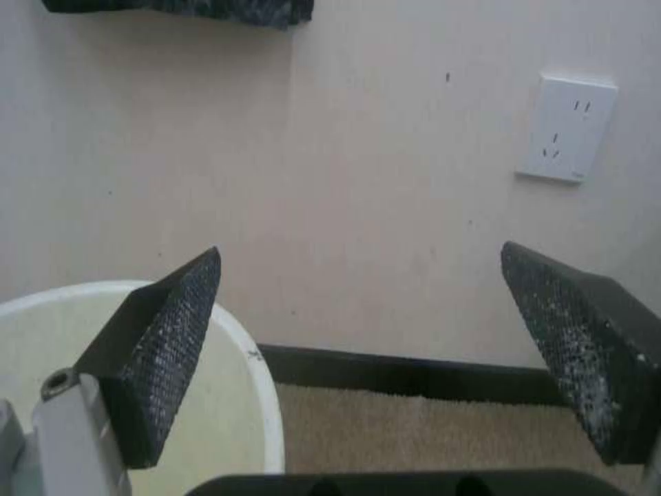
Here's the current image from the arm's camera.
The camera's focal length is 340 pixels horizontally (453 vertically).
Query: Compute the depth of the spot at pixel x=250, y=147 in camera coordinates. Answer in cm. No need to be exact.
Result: 42 cm
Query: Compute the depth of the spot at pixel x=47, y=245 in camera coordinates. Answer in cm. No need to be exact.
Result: 48 cm
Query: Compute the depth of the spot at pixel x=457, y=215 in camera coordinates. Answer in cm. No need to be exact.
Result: 45 cm
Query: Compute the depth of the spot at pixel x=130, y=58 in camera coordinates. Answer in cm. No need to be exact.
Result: 38 cm
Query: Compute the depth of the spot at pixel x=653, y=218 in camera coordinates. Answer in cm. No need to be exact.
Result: 43 cm
